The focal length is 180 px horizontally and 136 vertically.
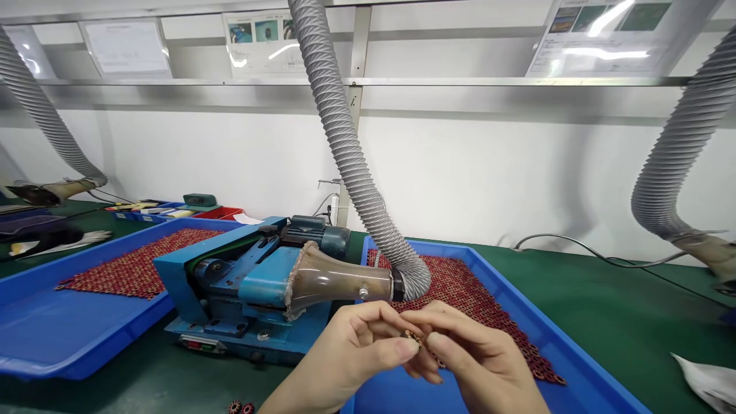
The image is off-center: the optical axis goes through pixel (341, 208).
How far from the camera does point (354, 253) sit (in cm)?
64.4

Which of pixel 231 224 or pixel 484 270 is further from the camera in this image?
pixel 231 224

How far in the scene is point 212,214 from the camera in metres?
0.921

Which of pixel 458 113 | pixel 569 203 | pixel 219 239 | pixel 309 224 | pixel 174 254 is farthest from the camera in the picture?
pixel 569 203

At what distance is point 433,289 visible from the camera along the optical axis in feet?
1.632

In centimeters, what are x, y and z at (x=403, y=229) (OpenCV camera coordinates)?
(28.4, 12.6, 82.5)

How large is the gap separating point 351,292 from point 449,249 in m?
0.496

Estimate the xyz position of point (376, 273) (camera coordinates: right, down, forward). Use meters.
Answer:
(0.062, 0.154, 0.324)

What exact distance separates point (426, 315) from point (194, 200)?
47.04 inches

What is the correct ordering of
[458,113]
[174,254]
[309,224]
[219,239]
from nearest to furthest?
[174,254]
[219,239]
[309,224]
[458,113]

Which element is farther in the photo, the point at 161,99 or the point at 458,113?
the point at 161,99

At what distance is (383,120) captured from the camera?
0.653m

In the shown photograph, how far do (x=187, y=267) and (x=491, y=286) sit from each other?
0.703m

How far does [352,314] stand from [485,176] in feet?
2.689

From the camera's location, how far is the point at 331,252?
1.614 feet

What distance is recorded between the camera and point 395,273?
0.331m

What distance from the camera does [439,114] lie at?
2.054 feet

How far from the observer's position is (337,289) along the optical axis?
1.012 ft

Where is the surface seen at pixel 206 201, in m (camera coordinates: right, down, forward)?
(-0.725, -0.052, 0.967)

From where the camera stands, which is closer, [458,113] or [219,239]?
[219,239]

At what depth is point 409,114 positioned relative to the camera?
0.638m

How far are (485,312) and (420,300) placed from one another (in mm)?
149

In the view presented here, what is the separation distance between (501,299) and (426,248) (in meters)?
0.253
